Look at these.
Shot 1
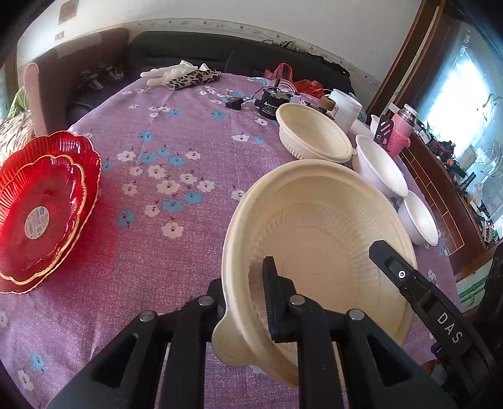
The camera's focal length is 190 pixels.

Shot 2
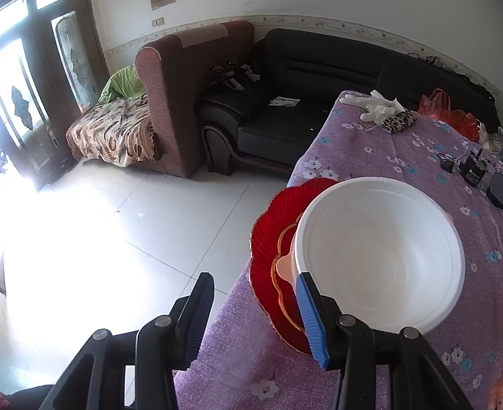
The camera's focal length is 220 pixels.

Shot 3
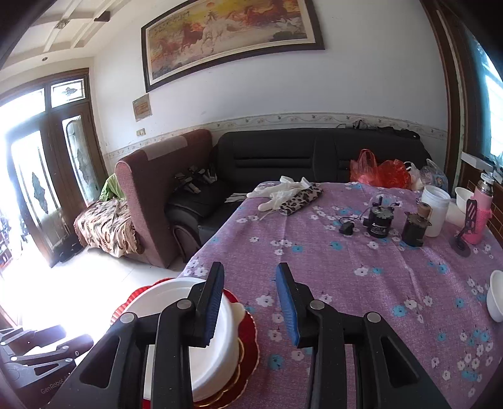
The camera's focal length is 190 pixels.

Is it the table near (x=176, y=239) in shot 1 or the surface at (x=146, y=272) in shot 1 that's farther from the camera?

the table near (x=176, y=239) in shot 1

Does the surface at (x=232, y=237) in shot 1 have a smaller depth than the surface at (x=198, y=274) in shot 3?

yes

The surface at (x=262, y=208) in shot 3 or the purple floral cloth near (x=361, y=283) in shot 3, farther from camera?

the surface at (x=262, y=208) in shot 3

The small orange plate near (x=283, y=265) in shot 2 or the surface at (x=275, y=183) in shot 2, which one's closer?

the small orange plate near (x=283, y=265) in shot 2

